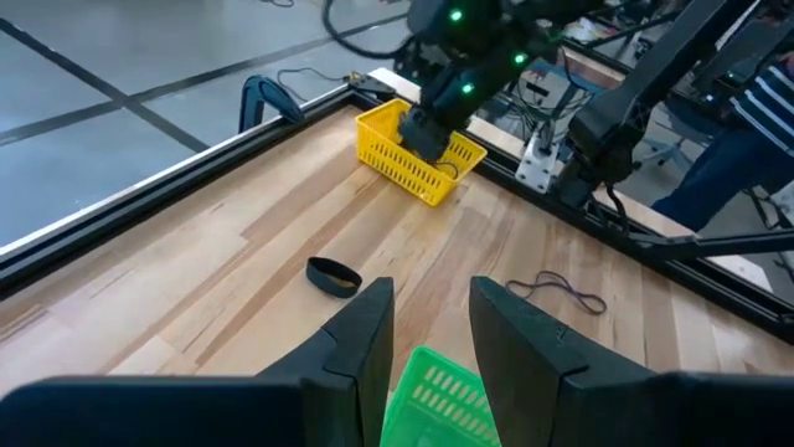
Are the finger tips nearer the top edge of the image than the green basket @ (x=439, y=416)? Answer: yep
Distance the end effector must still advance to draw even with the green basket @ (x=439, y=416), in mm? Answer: ~148 mm
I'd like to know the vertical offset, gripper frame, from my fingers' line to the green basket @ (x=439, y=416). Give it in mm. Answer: down: 191 mm
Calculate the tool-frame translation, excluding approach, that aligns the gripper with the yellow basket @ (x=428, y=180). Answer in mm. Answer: right: 24 mm; down: 59 mm
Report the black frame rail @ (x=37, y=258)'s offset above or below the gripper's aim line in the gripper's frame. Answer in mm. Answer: down: 67 mm
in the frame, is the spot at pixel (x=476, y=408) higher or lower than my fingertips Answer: lower
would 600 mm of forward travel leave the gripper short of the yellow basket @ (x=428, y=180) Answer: nope
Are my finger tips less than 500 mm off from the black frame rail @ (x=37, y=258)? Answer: yep
